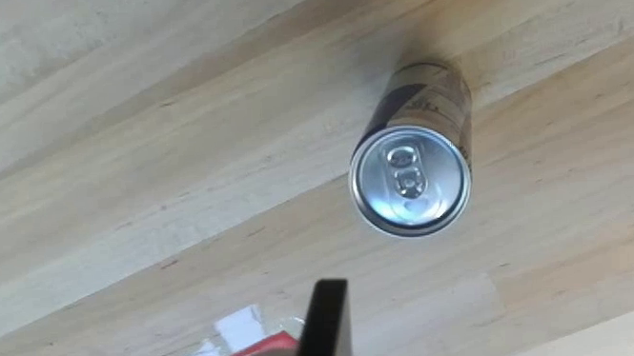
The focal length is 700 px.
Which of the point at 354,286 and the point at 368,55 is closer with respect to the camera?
the point at 368,55

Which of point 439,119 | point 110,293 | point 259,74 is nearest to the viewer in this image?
point 439,119

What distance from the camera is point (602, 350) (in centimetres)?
44.3

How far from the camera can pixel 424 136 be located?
11.21 inches

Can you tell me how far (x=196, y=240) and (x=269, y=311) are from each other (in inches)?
2.72

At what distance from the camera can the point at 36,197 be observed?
1.593ft

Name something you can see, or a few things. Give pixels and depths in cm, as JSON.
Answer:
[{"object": "can", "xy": [413, 153], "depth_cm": 28.7}]

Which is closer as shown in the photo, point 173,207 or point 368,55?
point 368,55

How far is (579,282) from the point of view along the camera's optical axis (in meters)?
0.429

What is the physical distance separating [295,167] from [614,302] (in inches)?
8.76

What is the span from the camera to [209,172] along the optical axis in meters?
0.455

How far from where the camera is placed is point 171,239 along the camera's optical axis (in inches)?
18.82

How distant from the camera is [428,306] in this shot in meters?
0.458

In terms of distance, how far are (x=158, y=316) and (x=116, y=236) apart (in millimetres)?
64

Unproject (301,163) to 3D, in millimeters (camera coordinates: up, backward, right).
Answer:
(9, -440, -9)

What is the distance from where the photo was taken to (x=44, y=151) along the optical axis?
0.473 m

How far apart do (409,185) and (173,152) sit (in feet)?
0.680

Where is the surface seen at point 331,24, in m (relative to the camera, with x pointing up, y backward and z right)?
(0.087, -0.407, 0.009)
